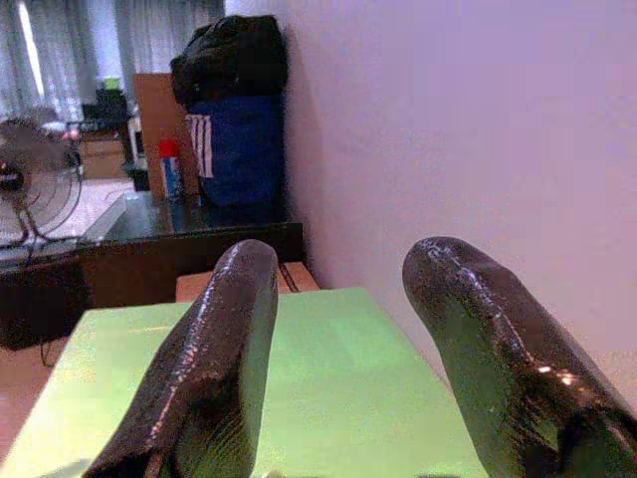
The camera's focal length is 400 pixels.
Along the viewing direction, how far away is point x=188, y=162?
A: 124.1 centimetres
B: 29.4 centimetres
C: 76.8 centimetres
D: 47.5 centimetres
Answer:
A
Tell me: point x=314, y=35 or point x=473, y=57, which is nearer the camera?
A: point x=314, y=35
B: point x=473, y=57
Answer:
B
Need depth of point x=204, y=159 from the camera.
A: 54.8 centimetres
B: 114.7 centimetres
Answer:
B
How far does point x=170, y=174 lie from the point of view of this shot?
A: 57.0 centimetres
B: 260.0 centimetres
C: 121.7 centimetres
D: 555.4 centimetres
Answer:
C
